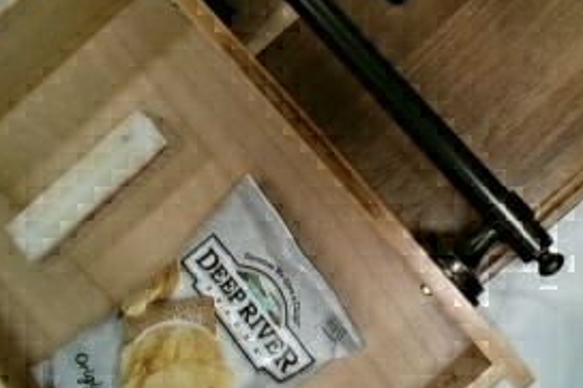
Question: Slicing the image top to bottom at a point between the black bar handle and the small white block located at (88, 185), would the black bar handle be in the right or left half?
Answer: right

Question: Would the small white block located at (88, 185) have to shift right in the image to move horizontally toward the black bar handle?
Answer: yes

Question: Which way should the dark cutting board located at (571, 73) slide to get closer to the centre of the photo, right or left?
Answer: left

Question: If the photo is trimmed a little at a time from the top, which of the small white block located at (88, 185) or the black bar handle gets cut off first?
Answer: the black bar handle

